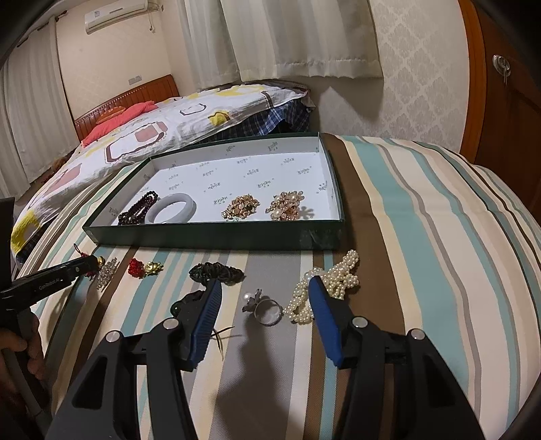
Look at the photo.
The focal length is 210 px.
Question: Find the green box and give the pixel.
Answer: (x=210, y=235)

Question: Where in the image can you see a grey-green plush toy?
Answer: Can't see any grey-green plush toy.

